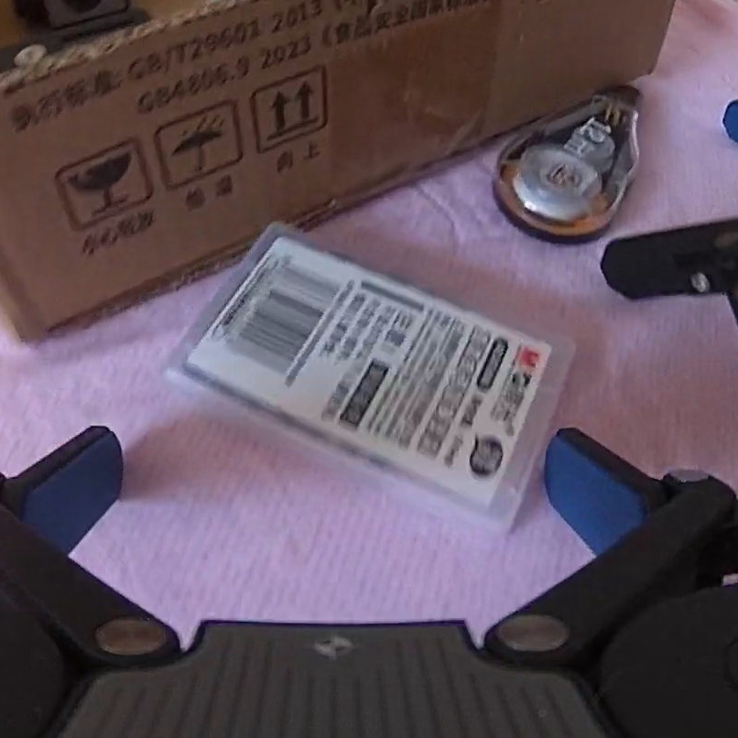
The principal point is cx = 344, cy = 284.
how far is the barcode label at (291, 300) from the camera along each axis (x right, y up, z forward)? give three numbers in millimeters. (-10, -7, 173)
